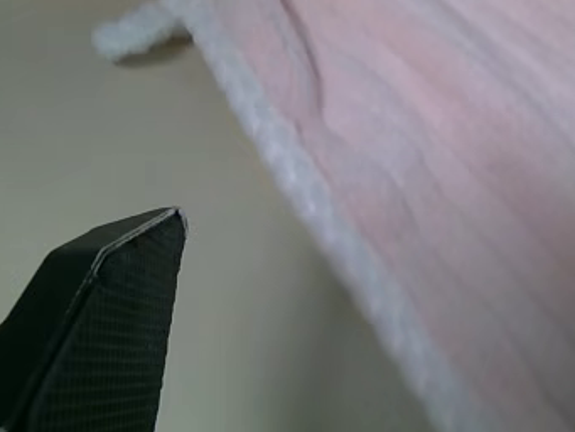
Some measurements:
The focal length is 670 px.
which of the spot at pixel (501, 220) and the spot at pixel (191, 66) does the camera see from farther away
spot at pixel (191, 66)
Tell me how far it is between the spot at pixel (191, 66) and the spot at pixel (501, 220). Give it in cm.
9.8
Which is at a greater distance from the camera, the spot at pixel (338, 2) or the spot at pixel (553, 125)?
spot at pixel (338, 2)
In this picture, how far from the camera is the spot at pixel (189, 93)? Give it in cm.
18.7
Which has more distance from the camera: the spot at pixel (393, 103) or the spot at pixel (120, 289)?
spot at pixel (393, 103)
